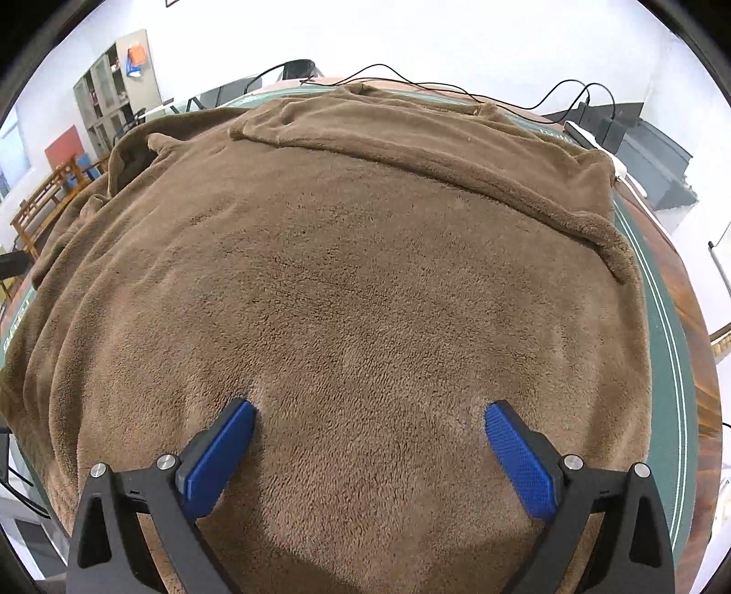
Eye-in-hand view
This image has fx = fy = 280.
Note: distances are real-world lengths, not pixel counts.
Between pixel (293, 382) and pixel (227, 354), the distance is 3.5cm.
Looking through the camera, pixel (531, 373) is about 11.4cm away.
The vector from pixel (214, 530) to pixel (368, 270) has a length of 14.0cm.
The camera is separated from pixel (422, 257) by 14.8cm.
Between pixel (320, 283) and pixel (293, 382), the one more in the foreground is pixel (293, 382).
